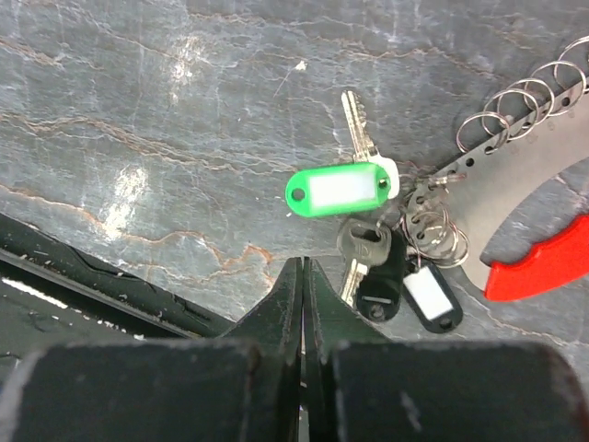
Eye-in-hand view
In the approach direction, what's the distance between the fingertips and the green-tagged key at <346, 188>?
About 0.048 metres, forward only.
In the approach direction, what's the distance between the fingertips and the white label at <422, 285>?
About 0.020 metres, forward only.
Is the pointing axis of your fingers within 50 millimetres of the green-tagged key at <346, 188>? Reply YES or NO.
YES
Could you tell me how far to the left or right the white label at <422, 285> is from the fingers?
Maybe 0.060 metres right.
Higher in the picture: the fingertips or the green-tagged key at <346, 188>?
The green-tagged key at <346, 188> is higher in the picture.
